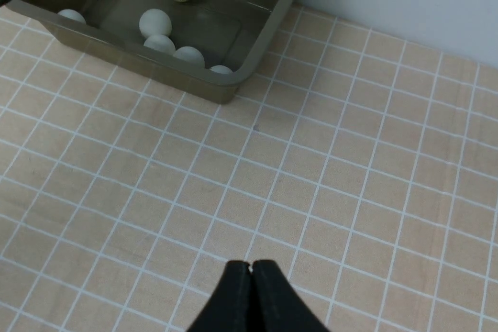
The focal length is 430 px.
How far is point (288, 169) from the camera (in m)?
0.498
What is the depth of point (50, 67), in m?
0.552
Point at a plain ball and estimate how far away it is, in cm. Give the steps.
Pixel: (156, 24)
Edge pixels: (138, 25), (170, 21)
Size in the image = √((170 - 138)² + (25 - 21)²) = 32 px
Actual size ≈ 4.0 cm
Distance = focal length · actual size / size in the image = 430 · 4.0 / 32 = 53.8 cm
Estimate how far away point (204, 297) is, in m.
0.440
